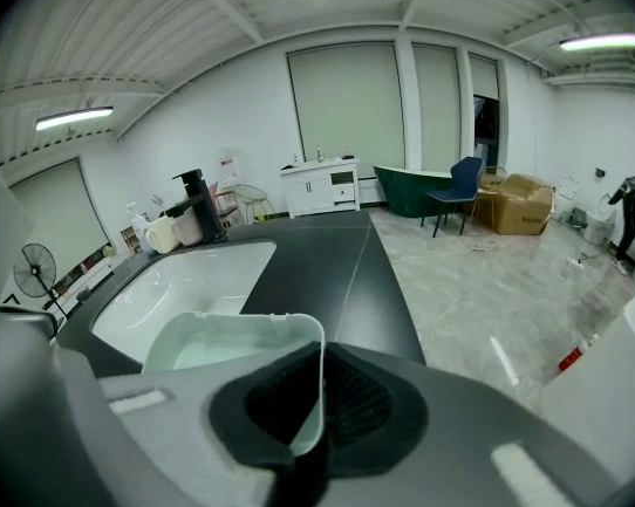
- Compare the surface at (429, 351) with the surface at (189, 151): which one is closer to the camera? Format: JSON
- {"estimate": "surface at (429, 351)"}
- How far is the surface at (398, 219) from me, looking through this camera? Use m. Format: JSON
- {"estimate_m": 2.25}
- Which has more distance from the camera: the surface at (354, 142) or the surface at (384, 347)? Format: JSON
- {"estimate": "surface at (354, 142)"}
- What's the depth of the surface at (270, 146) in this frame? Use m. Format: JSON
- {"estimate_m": 2.53}
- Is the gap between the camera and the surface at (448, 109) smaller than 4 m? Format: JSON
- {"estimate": true}
